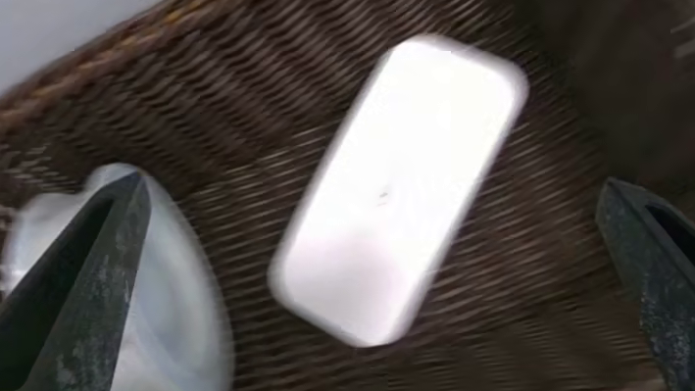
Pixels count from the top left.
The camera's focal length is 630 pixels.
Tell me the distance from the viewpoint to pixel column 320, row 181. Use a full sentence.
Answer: The distance from the camera to pixel column 320, row 181 is 10.7 inches.
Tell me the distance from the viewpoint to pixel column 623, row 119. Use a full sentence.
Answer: The distance from the camera to pixel column 623, row 119 is 9.9 inches.
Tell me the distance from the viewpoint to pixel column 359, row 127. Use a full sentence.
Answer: The distance from the camera to pixel column 359, row 127 is 10.7 inches.
